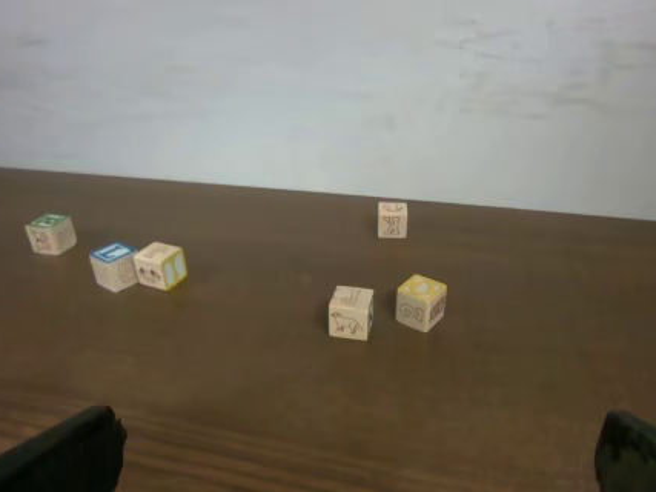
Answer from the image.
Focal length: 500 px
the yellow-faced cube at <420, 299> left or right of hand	right
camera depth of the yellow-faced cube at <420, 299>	38.9 cm
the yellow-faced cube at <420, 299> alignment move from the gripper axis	4.8 cm right, 12.5 cm down
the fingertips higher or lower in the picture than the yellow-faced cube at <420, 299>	lower
